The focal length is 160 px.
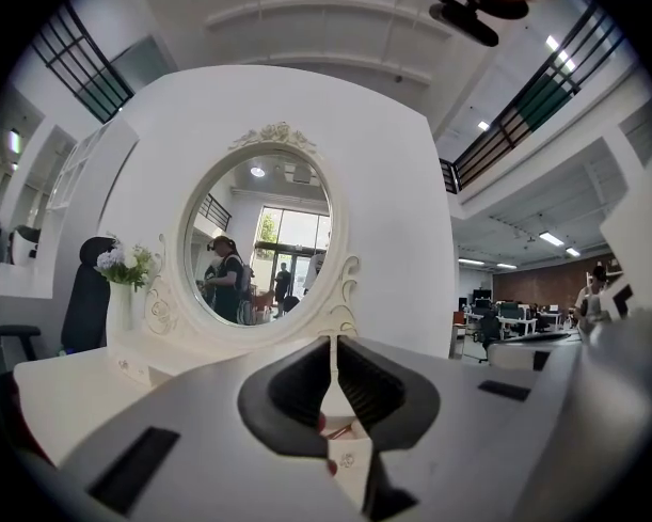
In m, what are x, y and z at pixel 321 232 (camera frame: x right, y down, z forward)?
(-0.012, -0.083, 0.459)

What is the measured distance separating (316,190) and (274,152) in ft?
0.727

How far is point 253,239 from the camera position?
0.458m

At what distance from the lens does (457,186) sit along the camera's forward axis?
2336 mm

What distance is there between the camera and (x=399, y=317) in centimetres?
45.2

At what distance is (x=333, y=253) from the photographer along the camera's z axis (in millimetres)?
411

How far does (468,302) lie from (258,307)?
622.6 centimetres

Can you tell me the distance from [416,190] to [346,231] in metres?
0.355

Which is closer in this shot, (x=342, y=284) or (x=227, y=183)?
(x=342, y=284)

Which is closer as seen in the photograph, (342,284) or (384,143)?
(342,284)

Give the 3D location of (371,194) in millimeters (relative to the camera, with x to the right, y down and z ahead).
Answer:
(154, -224, 508)

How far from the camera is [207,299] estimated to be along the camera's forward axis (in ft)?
1.358

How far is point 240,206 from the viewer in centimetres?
47.5

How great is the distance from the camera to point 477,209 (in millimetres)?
1920

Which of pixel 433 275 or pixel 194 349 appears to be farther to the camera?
pixel 433 275

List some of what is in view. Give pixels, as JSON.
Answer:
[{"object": "drawer", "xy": [347, 440]}, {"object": "mirror", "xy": [259, 243]}]

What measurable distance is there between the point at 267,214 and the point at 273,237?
0.083 meters

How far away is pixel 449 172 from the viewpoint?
2415 millimetres
